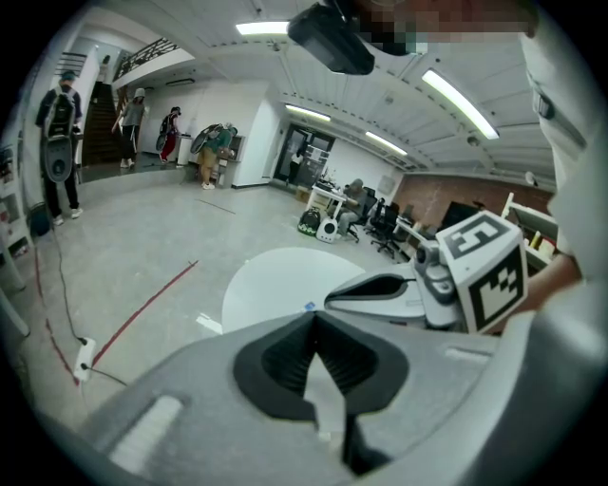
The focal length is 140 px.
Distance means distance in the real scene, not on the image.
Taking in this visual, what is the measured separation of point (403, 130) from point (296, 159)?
317.8 centimetres

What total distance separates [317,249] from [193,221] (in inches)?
61.52

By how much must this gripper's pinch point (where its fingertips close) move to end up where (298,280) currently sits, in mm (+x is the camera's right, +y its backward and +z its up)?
(-36, -278, -54)

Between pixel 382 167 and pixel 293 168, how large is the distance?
2.948 m

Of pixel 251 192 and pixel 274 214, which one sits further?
pixel 251 192

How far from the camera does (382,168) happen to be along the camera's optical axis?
4.099 m

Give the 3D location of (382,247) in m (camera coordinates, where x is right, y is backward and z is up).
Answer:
(1.616, -2.945, -0.121)

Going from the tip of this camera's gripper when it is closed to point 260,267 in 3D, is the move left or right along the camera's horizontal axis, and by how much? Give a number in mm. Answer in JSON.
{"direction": "left", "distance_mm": 130}

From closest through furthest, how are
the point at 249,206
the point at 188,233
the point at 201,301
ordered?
the point at 201,301
the point at 188,233
the point at 249,206

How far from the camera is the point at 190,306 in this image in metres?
0.655

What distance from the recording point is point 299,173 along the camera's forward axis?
4465 mm

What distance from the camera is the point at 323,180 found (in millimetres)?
2275

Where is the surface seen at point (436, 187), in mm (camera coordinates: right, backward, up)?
(3284, -2827, 1403)

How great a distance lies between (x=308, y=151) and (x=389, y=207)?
121.66 inches

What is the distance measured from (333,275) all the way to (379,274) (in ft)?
1.016

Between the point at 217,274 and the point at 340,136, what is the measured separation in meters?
4.749

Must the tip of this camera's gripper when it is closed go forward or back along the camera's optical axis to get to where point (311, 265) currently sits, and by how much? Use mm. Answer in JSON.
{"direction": "forward", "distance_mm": 335}

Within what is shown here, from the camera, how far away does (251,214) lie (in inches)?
81.32

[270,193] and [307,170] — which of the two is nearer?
[270,193]

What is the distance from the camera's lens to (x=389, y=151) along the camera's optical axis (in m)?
3.429

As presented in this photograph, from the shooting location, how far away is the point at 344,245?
2.381m

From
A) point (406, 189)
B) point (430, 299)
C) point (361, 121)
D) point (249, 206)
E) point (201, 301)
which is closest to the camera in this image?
point (430, 299)

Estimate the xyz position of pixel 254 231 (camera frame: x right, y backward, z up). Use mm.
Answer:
(-675, -1700, 132)

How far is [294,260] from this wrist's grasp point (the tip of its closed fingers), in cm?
32.2

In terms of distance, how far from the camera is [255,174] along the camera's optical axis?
3.448 meters

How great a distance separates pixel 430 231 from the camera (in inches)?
95.34

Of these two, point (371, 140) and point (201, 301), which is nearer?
point (201, 301)
